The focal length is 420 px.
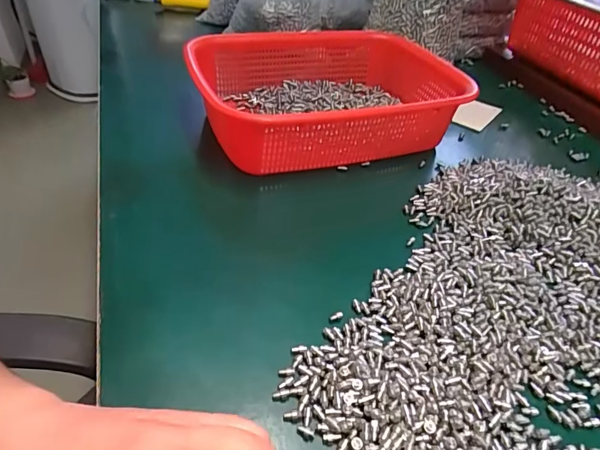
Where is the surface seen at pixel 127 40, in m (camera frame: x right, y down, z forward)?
(-0.426, -0.456, 1.031)

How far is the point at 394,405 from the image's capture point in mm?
236

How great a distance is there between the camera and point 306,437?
0.742 ft

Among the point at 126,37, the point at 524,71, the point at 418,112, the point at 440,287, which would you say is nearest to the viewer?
the point at 440,287

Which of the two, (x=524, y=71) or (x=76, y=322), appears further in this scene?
(x=524, y=71)

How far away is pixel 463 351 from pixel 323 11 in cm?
55.2

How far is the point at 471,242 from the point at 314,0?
17.11 inches

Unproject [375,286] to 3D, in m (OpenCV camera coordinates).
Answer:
(0.056, 0.045, 0.309)

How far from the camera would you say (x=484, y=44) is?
694mm

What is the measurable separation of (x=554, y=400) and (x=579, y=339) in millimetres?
56

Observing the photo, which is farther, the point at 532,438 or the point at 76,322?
the point at 76,322

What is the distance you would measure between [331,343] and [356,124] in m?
0.209

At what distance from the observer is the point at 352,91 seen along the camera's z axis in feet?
1.826

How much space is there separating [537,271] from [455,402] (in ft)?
0.506

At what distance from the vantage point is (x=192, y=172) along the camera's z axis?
0.423 metres

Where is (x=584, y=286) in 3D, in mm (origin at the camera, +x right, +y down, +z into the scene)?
(222, 48, 326)

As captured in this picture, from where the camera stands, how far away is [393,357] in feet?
0.862

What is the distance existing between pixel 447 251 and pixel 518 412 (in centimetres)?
13.3

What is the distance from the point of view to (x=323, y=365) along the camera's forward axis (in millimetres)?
256

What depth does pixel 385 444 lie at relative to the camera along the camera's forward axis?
21.9 cm

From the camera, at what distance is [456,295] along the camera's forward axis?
30.4 centimetres

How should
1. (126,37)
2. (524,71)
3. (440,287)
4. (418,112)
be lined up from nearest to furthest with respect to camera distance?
(440,287), (418,112), (524,71), (126,37)
